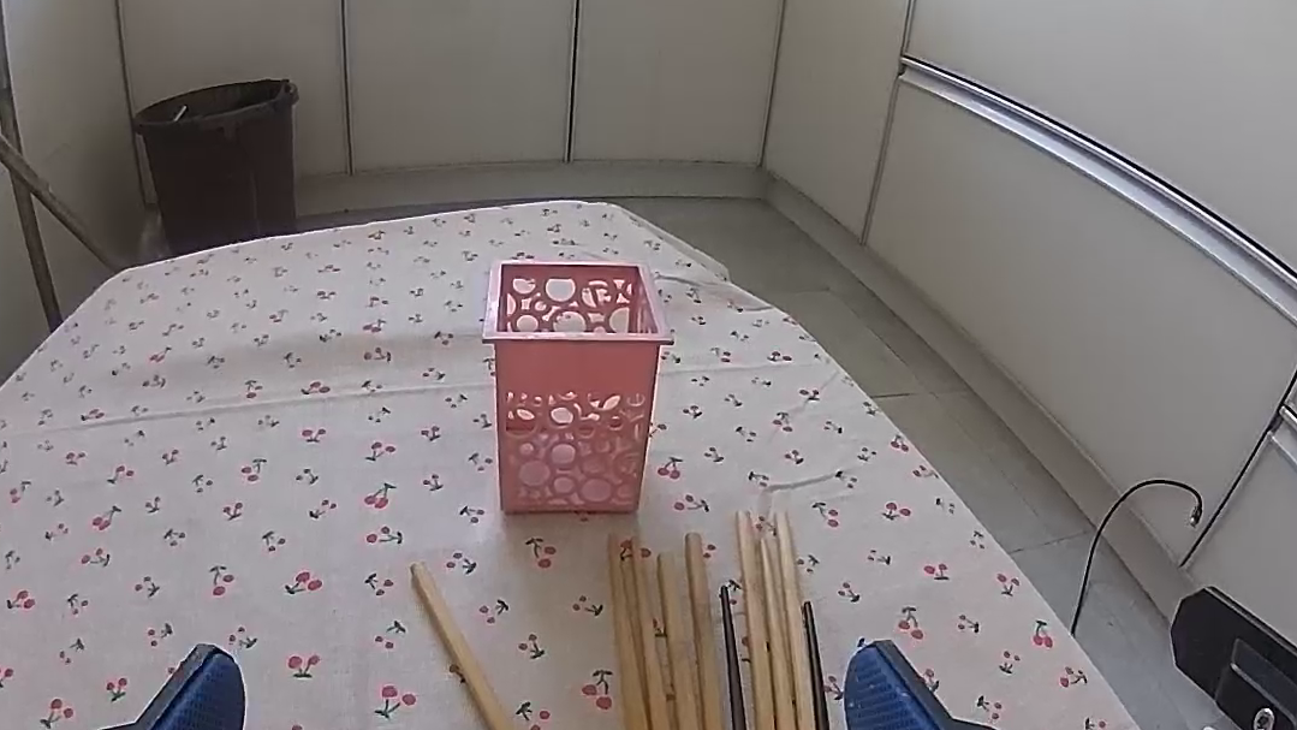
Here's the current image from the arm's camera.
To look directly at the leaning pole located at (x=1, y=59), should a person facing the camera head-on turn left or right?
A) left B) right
B) right

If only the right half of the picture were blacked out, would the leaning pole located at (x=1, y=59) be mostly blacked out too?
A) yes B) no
B) no

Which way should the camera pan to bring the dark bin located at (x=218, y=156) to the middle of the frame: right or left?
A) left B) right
A) left

